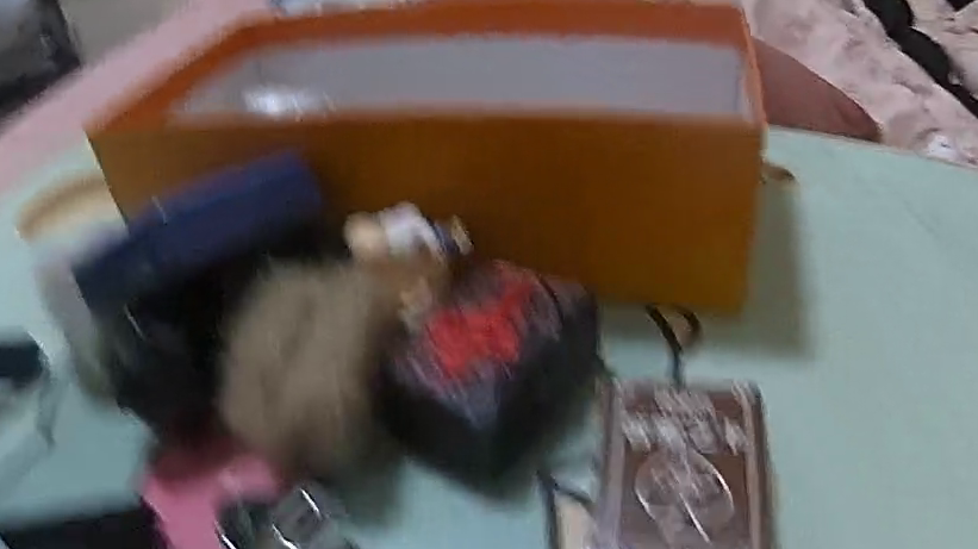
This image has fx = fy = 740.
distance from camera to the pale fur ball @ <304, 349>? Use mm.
approx. 173 mm
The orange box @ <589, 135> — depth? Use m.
approx. 0.187 m
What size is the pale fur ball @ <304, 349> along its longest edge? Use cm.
approx. 5.5 cm
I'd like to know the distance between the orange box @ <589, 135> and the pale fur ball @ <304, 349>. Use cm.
approx. 9.5 cm
